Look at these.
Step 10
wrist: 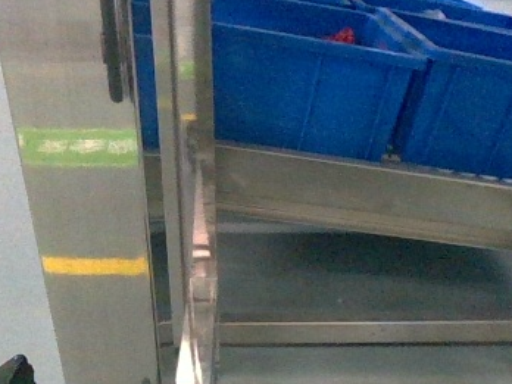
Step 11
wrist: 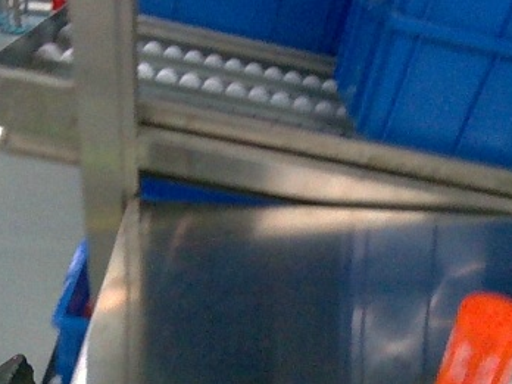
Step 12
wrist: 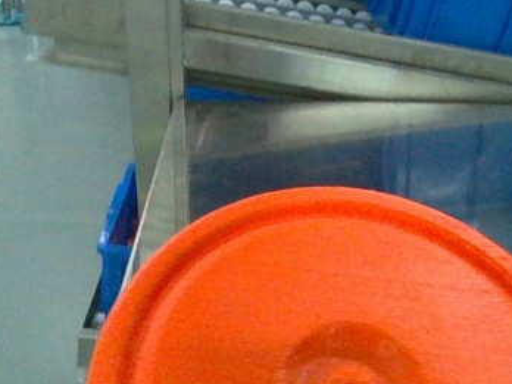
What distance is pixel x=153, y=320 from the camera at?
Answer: 6.6 centimetres.
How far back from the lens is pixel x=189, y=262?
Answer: 6.8 centimetres.
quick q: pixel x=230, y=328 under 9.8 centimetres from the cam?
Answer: Yep.
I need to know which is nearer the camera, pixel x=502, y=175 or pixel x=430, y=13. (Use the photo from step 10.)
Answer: Pixel x=502, y=175.
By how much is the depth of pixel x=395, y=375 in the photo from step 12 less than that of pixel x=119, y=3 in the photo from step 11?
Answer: 54.0 centimetres.
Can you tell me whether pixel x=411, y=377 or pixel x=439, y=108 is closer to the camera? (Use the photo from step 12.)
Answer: Pixel x=411, y=377.
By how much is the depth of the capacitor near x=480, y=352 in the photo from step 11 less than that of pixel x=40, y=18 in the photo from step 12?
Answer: 33.0 centimetres.
